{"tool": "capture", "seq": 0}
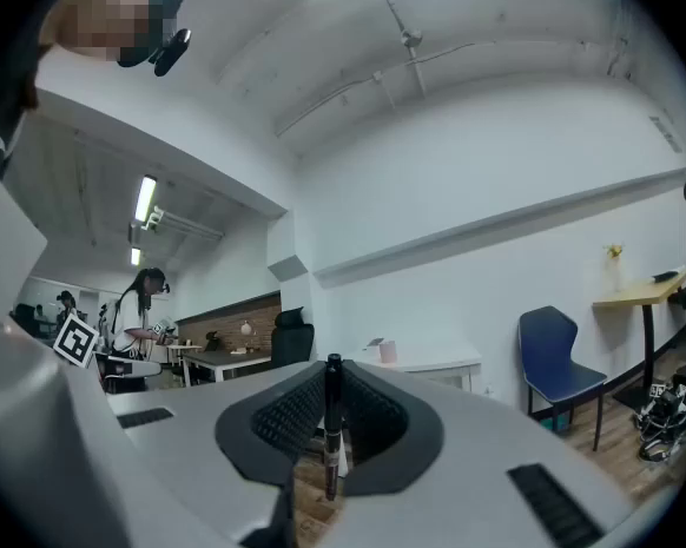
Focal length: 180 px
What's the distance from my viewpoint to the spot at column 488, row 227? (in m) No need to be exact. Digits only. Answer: 1.1
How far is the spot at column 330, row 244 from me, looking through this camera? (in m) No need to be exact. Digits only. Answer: 1.6
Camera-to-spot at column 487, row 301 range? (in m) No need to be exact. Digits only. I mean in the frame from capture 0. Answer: 1.0
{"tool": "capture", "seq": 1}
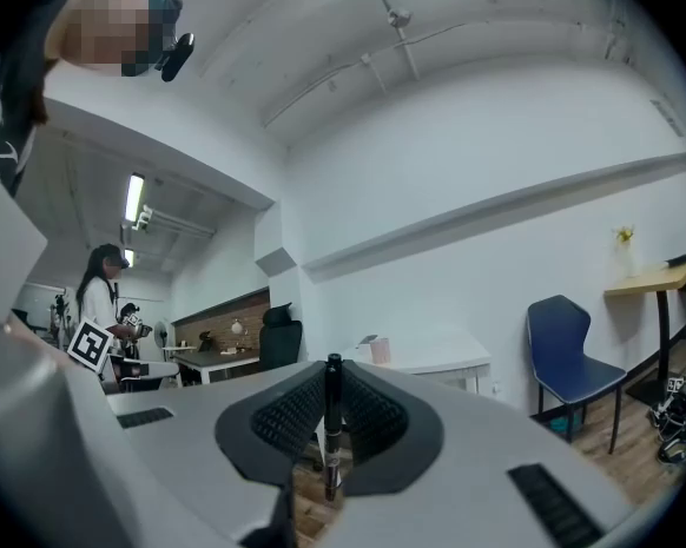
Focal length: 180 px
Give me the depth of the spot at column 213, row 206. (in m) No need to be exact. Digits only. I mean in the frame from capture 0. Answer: 2.7
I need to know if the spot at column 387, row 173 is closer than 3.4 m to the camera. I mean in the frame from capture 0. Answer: yes
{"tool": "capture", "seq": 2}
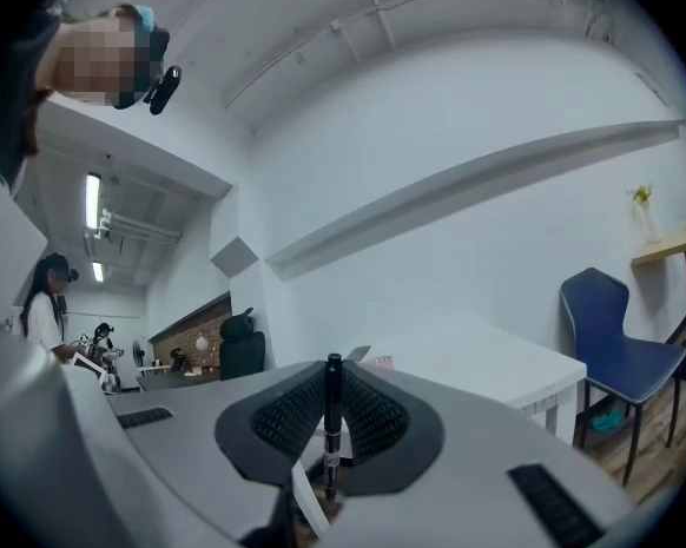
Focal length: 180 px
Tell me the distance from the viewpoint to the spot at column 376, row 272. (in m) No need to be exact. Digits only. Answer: 1.0
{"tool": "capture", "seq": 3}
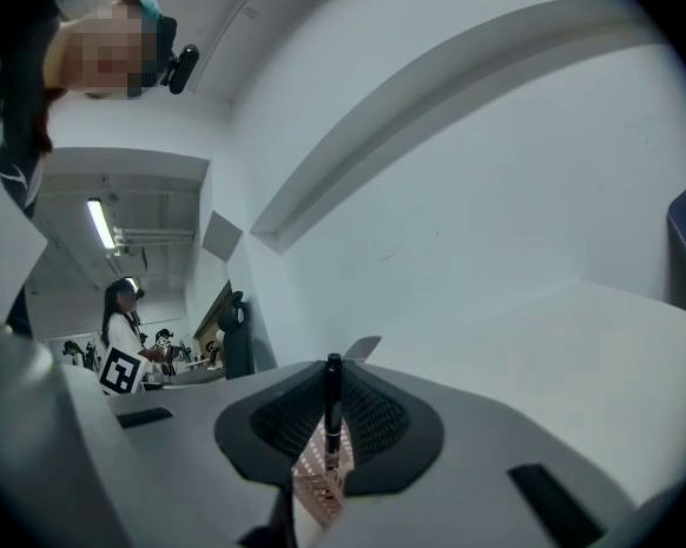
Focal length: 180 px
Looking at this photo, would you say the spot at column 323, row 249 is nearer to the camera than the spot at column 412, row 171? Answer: no
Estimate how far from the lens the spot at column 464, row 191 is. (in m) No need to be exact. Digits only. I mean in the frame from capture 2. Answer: 0.8
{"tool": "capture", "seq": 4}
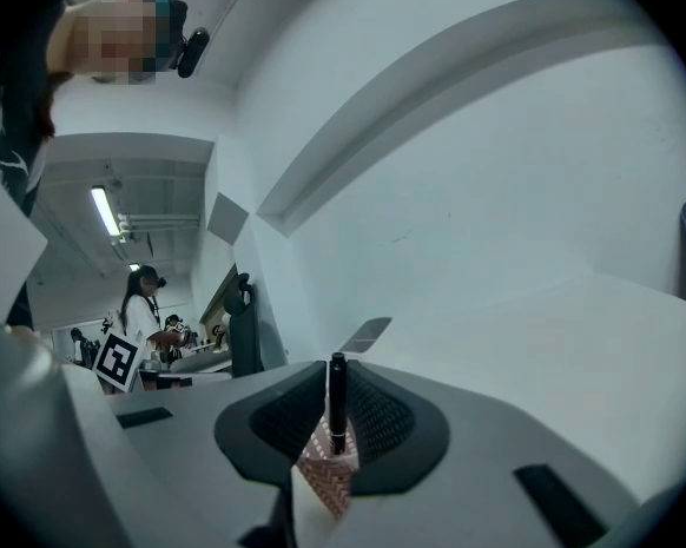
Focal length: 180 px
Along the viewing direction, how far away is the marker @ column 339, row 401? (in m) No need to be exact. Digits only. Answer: 0.1
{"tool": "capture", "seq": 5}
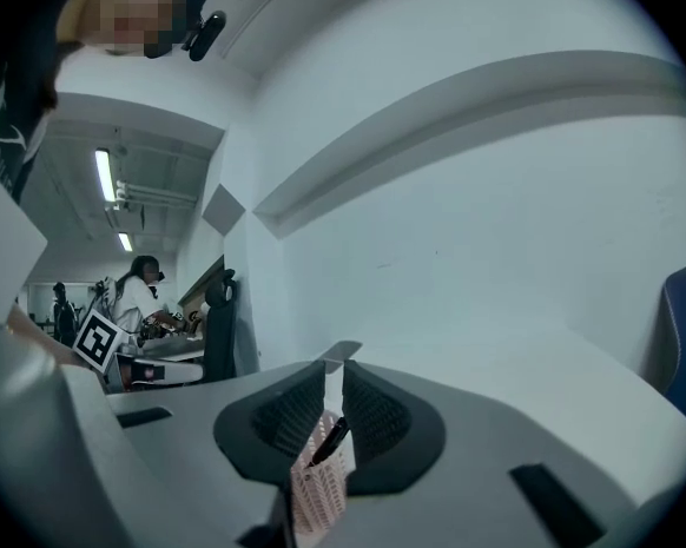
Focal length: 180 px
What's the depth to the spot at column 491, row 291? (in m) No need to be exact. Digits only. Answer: 0.4
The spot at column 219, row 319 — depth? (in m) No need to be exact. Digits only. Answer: 0.7
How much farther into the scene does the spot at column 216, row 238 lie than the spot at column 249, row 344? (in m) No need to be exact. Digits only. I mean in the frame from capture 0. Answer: 0.9
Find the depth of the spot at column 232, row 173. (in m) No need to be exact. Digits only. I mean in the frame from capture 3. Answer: 1.0
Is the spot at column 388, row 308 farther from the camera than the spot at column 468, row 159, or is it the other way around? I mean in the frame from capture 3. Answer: spot at column 388, row 308
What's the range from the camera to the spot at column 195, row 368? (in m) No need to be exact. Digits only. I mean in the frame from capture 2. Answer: 1.3
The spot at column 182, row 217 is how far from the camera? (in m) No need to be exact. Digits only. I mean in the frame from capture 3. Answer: 2.4
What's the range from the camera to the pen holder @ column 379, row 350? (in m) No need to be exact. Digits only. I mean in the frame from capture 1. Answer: 0.7
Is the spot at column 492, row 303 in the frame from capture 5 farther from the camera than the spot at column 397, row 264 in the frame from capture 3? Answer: no
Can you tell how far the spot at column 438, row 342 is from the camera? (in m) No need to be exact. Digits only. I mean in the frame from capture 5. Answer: 0.5
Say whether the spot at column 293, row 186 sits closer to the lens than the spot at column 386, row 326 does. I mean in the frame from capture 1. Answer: no
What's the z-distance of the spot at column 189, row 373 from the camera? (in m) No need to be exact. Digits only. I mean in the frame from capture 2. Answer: 1.2
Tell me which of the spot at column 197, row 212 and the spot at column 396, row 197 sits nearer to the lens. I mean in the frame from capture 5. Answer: spot at column 396, row 197
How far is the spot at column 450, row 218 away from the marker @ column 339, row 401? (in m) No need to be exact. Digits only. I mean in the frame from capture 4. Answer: 0.5
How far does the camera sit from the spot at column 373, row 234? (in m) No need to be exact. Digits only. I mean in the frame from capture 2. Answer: 1.0
